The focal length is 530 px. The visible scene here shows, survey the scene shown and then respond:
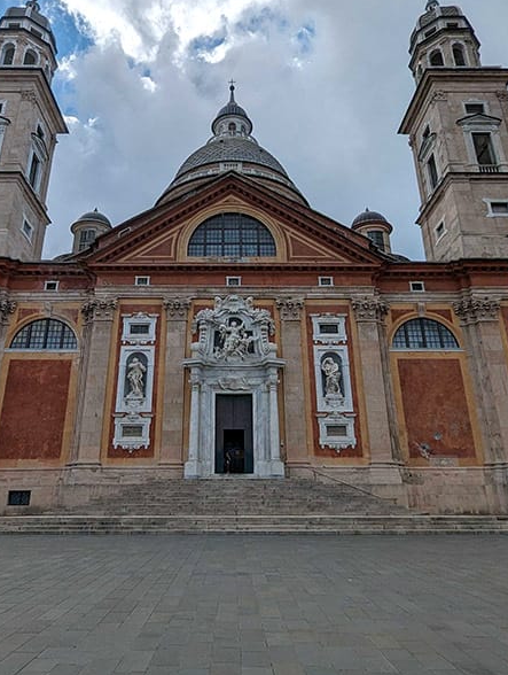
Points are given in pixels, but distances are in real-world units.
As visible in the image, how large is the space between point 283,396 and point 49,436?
36.2 ft

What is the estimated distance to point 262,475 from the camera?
78.4 ft

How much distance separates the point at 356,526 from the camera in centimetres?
1845

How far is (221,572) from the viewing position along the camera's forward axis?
33.7 ft

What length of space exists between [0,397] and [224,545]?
15.7 metres

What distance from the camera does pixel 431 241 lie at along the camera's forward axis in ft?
109

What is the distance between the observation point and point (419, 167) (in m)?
34.8

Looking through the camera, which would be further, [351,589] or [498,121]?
[498,121]

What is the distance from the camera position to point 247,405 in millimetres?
25503

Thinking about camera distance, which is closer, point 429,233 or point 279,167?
point 429,233

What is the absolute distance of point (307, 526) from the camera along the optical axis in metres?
18.3

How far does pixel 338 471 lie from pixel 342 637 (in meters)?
18.5

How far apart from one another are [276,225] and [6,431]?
1695cm

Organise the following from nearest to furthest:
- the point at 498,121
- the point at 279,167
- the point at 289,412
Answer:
1. the point at 289,412
2. the point at 498,121
3. the point at 279,167

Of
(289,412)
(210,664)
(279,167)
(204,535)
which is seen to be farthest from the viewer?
(279,167)

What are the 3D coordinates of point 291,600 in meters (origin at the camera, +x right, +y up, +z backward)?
(0.52, -3.69, -7.91)

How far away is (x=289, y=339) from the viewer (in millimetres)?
26252

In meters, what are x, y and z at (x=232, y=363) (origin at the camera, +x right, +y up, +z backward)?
(-1.08, -1.15, -25.52)

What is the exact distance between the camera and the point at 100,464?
23789mm

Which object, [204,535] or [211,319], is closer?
[204,535]

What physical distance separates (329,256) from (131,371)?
1172 cm

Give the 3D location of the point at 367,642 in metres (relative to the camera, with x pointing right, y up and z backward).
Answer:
(1.18, -3.17, -5.95)

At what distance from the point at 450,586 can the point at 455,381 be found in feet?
61.3
